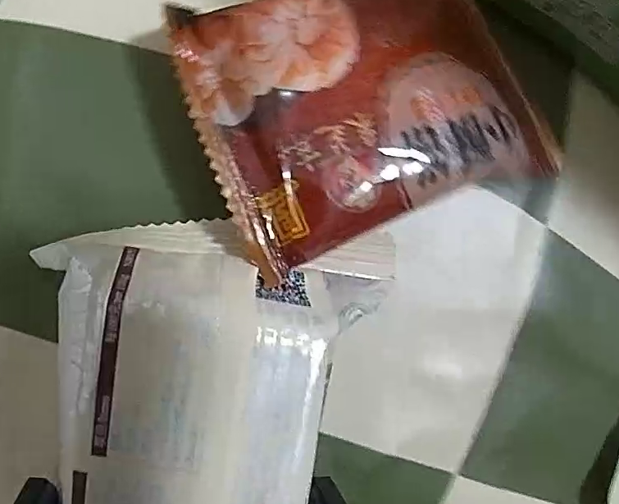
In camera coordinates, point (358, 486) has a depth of 11.7 cm.
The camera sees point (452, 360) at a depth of 12.2 cm.
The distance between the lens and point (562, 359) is 13.2 cm.
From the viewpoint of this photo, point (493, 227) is 12.5 cm away.
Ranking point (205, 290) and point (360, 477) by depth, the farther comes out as point (360, 477).
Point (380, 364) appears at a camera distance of 11.8 cm.
